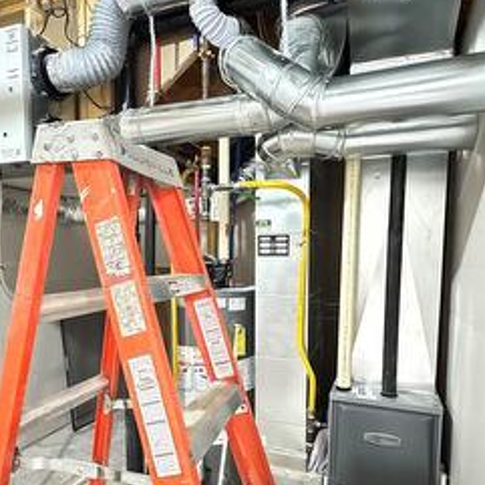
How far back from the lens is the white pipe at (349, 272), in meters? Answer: 2.04 metres
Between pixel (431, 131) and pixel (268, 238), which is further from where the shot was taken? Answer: pixel (268, 238)
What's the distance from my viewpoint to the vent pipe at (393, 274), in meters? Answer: 1.93 metres
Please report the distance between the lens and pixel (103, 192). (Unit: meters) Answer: 1.12 metres
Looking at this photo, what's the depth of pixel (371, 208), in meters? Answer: 2.09 metres
